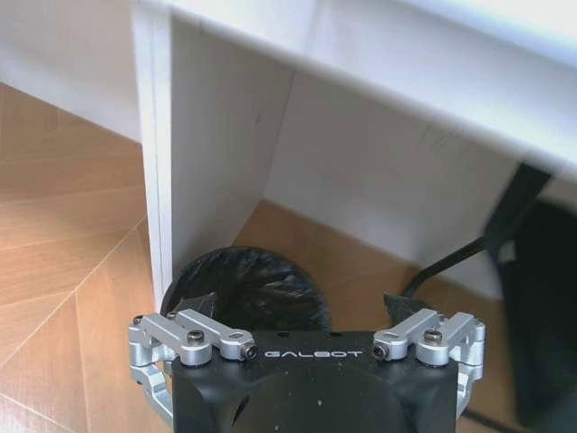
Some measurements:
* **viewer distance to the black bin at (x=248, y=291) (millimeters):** 658
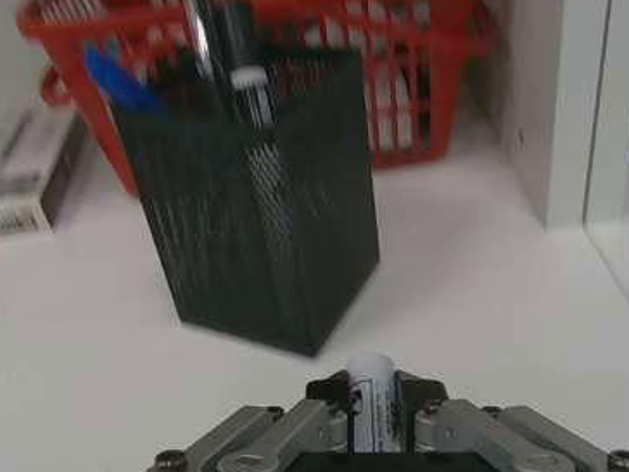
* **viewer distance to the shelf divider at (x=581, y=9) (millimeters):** 271
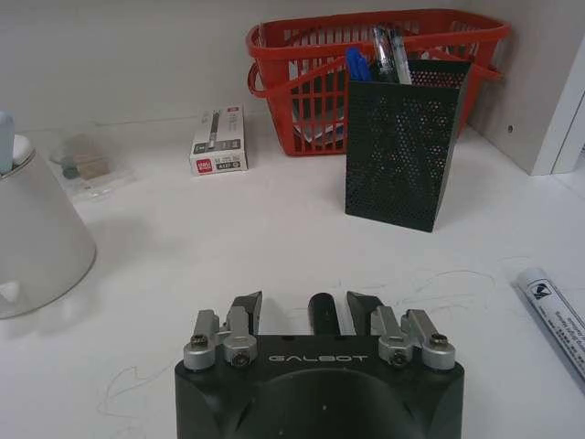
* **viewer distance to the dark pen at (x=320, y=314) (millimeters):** 202
